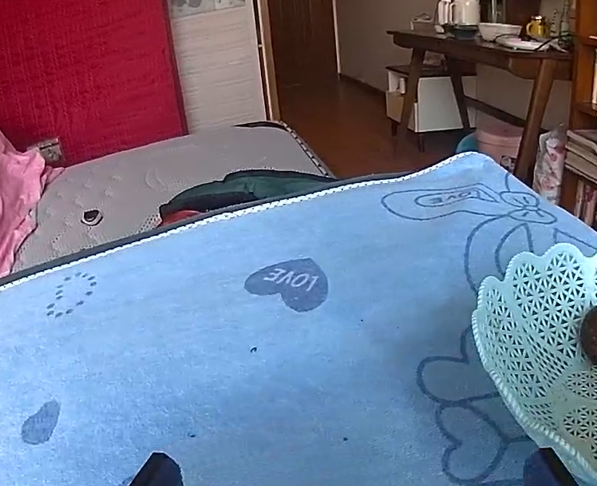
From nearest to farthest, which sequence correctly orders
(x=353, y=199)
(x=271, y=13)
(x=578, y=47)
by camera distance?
(x=353, y=199) → (x=578, y=47) → (x=271, y=13)

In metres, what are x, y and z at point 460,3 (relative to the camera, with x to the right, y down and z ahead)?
(0.704, -1.140, 2.010)

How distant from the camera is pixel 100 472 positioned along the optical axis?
9.70 inches

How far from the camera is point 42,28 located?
8.064 ft

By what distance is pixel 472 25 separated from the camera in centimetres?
188.8

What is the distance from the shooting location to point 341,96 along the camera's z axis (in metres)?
4.43

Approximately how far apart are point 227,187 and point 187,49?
92.53 inches

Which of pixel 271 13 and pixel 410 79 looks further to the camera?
pixel 271 13

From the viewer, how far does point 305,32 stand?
16.717ft

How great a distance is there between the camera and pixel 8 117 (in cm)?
258.9

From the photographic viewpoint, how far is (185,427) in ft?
0.89

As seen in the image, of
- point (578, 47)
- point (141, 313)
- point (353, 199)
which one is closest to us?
point (141, 313)

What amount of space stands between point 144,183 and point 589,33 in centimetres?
166.9

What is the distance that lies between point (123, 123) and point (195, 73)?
2.009ft

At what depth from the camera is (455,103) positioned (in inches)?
108.03

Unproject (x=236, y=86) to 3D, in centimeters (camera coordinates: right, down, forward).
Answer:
(-43.3, -107.1, 323.3)

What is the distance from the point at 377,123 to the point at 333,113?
19.09 inches

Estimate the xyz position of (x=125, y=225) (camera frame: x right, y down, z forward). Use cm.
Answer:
(-50.9, -6.3, 139.2)

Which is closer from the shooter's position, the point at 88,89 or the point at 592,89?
the point at 592,89

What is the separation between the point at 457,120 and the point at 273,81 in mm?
1304

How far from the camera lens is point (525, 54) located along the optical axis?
1507 mm

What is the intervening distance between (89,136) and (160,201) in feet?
5.20

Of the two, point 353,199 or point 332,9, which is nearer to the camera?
point 353,199
